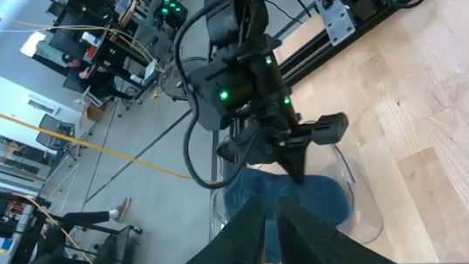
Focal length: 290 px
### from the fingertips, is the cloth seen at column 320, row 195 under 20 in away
yep

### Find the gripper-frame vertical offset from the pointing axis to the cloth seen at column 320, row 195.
5.6 in down

